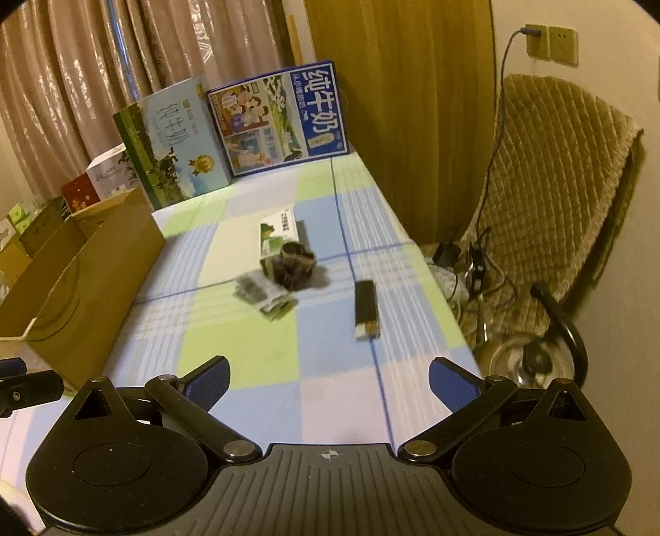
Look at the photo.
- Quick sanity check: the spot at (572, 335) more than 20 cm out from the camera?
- yes
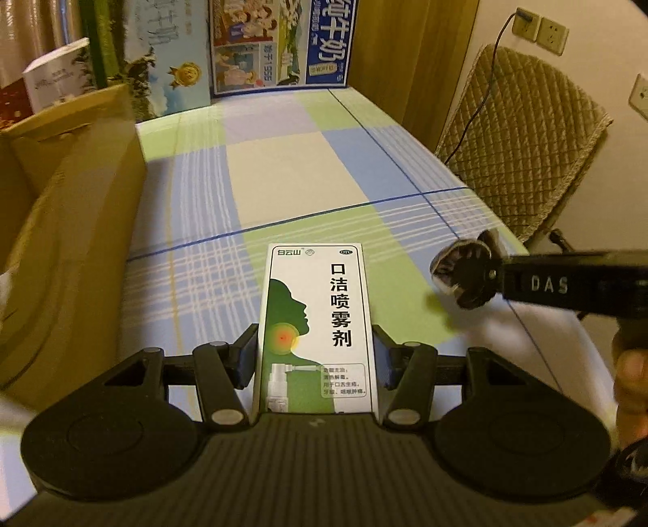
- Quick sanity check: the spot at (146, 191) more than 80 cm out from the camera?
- no
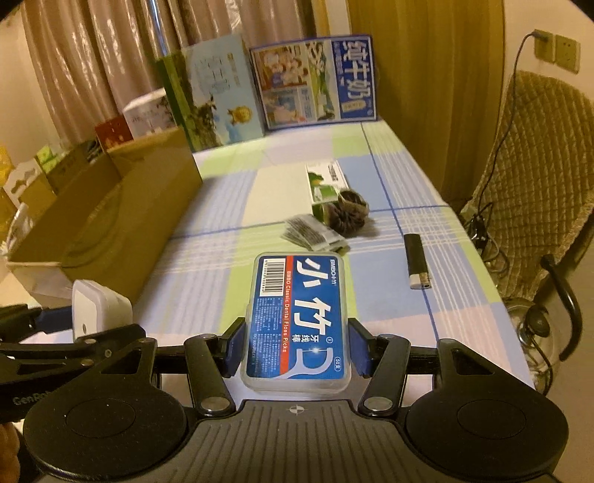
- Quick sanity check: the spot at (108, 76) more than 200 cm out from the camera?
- no
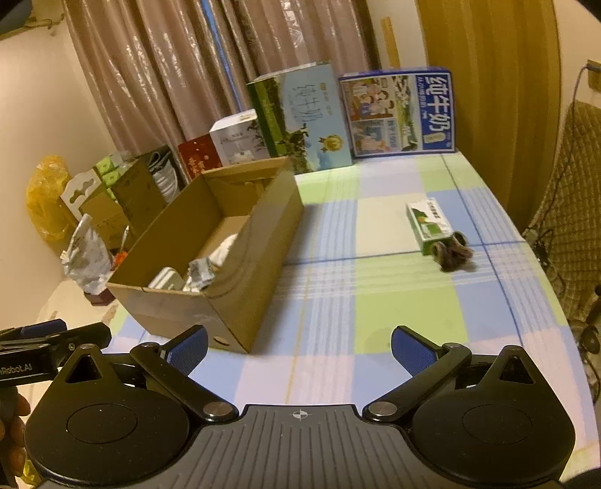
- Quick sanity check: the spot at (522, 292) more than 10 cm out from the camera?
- yes
